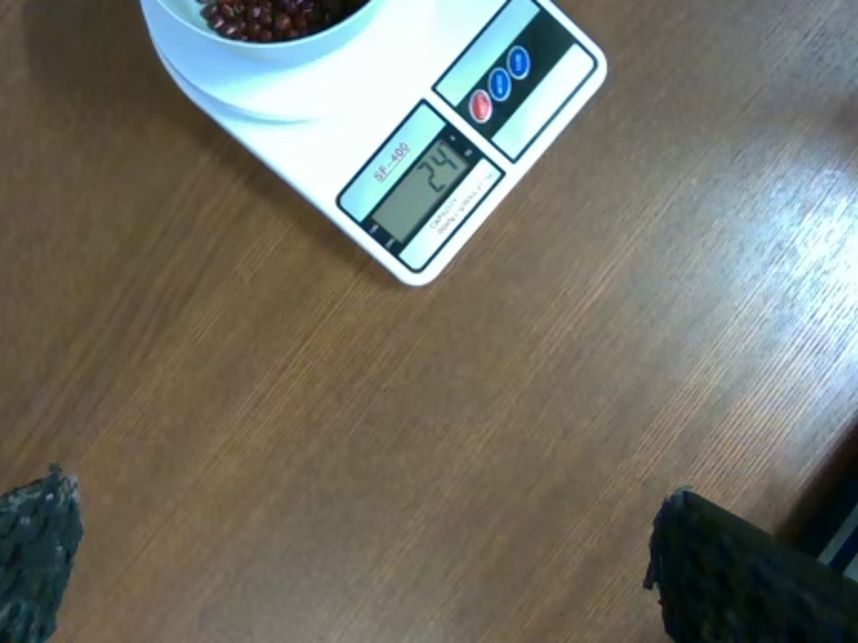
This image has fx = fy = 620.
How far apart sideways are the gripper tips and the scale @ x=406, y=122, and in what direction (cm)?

right 1.5 cm

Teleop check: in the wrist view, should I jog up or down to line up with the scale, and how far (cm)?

up 1.8 cm

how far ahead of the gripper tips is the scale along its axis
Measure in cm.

23.9 cm

